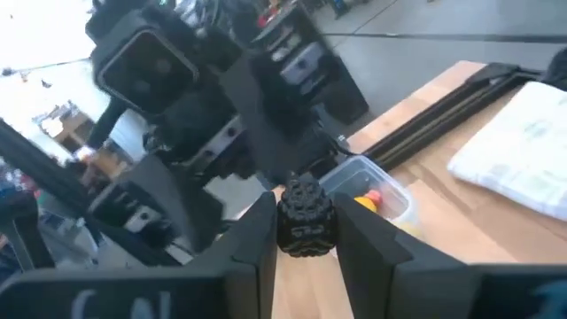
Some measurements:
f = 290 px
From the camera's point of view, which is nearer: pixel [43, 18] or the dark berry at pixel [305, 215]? The dark berry at pixel [305, 215].
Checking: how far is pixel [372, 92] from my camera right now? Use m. Approx. 2.7 m.
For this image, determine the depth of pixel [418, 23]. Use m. Approx. 3.2 m.
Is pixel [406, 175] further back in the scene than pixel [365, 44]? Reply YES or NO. NO.
